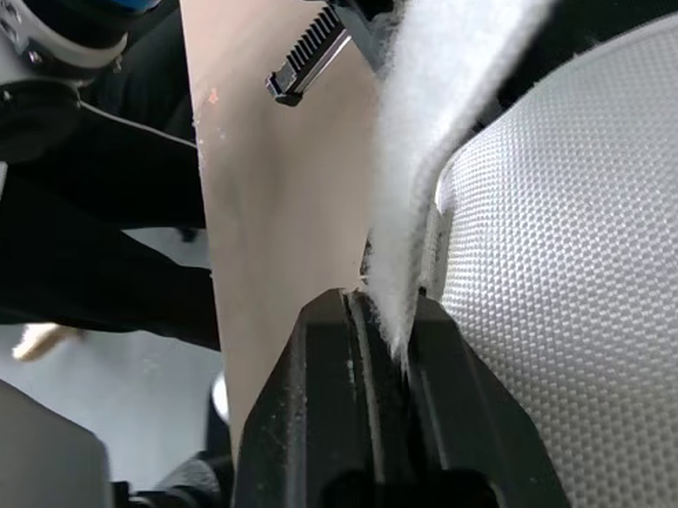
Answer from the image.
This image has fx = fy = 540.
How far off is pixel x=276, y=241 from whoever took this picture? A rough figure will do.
23 cm, roughly.
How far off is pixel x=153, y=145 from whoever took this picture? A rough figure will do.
83 cm, roughly.
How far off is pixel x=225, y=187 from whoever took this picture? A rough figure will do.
28 cm, roughly.
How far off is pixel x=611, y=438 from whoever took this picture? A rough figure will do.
7 cm, roughly.
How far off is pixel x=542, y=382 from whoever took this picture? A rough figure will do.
8 cm, roughly.
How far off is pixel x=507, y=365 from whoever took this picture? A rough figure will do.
9 cm, roughly.
